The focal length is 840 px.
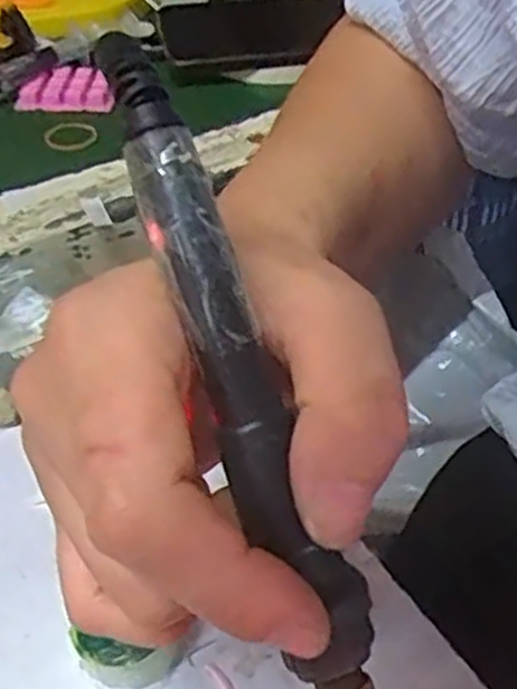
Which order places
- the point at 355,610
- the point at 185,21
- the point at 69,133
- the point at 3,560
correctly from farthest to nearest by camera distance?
1. the point at 185,21
2. the point at 69,133
3. the point at 3,560
4. the point at 355,610

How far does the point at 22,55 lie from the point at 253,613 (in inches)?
19.50

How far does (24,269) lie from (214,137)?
5.55 inches

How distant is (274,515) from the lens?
0.165 meters

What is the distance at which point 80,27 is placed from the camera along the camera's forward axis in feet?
1.968

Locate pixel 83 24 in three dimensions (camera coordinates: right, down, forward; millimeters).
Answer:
(-120, -222, 604)

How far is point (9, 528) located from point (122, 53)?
0.380 metres

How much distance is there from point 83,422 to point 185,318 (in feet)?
0.102

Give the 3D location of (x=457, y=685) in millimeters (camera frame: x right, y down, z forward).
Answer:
(63, 108, 261)

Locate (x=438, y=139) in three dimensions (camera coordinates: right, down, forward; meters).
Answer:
(0.074, -0.084, 0.345)

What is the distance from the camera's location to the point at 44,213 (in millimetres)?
438

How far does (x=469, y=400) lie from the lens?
0.833 metres

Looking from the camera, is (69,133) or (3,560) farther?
(69,133)

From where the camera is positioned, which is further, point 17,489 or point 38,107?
point 38,107

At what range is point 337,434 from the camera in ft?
0.524

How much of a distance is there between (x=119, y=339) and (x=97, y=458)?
26 millimetres

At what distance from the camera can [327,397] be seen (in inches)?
6.43

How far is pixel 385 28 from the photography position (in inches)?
13.42

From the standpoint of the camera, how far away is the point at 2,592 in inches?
11.61

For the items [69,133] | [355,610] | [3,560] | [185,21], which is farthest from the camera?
[185,21]

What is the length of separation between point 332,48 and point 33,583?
0.250m

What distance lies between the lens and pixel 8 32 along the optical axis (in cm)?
57.3
